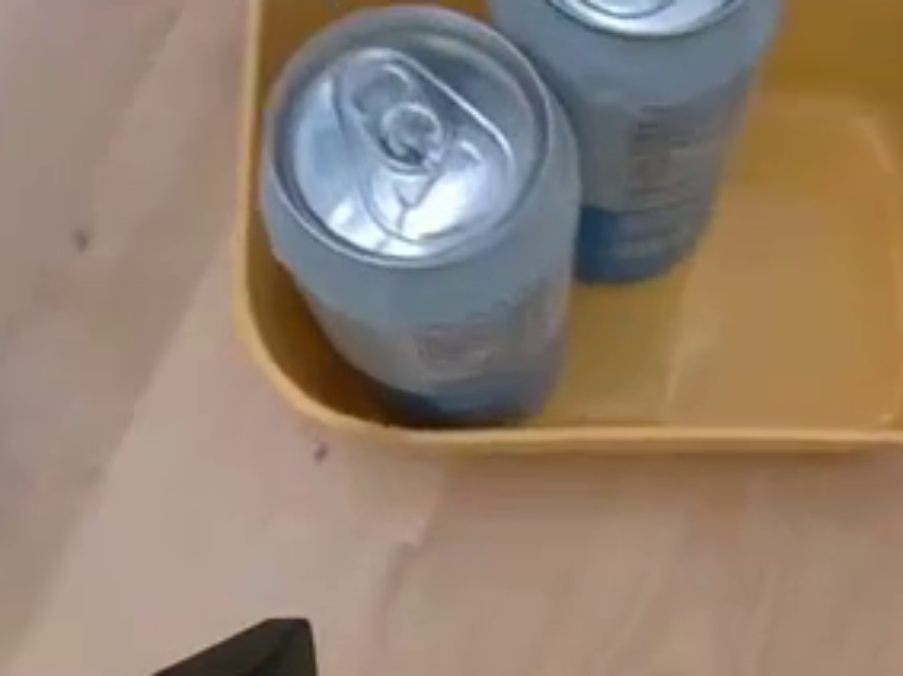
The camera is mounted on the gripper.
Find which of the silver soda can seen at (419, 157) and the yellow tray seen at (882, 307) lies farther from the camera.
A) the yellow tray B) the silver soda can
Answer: A
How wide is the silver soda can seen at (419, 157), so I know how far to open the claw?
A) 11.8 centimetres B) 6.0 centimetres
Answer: B
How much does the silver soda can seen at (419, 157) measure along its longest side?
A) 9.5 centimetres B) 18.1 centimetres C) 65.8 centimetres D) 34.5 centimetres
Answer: A
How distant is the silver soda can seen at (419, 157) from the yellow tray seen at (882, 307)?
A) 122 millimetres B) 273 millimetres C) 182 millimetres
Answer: C
